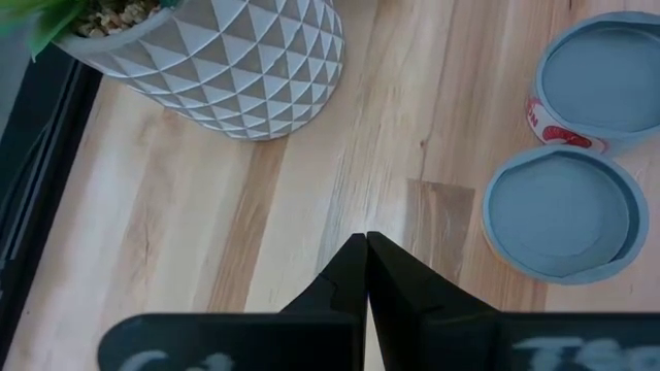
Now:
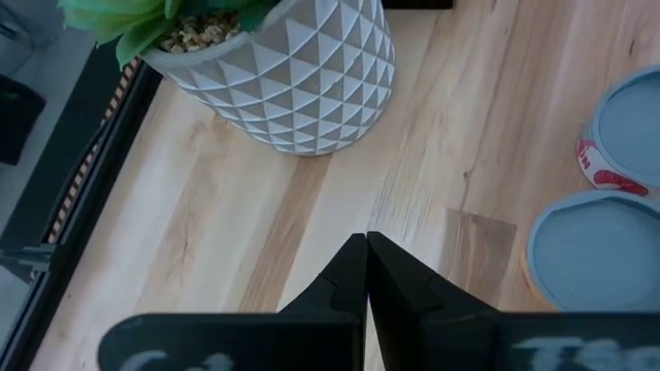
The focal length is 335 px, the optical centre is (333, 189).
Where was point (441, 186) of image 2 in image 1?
[399, 157]
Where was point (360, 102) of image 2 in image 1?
[308, 79]
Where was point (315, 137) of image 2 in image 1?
[266, 120]
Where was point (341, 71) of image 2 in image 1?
[282, 46]
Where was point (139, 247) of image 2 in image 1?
[99, 253]
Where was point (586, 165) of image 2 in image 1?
[534, 123]
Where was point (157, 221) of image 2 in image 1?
[114, 223]
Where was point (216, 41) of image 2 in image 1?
[137, 21]
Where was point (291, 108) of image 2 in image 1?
[233, 90]
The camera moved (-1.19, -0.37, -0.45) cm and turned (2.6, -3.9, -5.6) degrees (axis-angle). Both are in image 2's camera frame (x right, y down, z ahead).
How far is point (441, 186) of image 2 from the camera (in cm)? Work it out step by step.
In image 1: (399, 157)
Lens distortion: small
With the camera's turn undone = (399, 157) rotated by (-2.6, 3.9, 5.6) degrees = (425, 180)
Parallax in x = 425 - 441 = -16 px
Pixels from centre = 425 - 333 = 92 px
Depth = (focal length * move right - pixels from centre * move ahead) / parallax = (335 * (-1.19) - 92 * (-0.45)) / (-16) = (-398.65 - (-41.4)) / (-16) = -357.25 / (-16) = 22.3 cm
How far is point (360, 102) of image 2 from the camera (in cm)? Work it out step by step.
In image 1: (308, 79)
Lens distortion: small
With the camera's turn undone = (308, 79) rotated by (-2.6, 3.9, 5.6) degrees = (341, 95)
Parallax in x = 341 - 360 = -19 px
Pixels from centre = 341 - 333 = 8 px
Depth = (focal length * move right - pixels from centre * move ahead) / parallax = (335 * (-1.19) - 8 * (-0.45)) / (-19) = (-398.65 - (-3.6)) / (-19) = -395.05 / (-19) = 20.8 cm
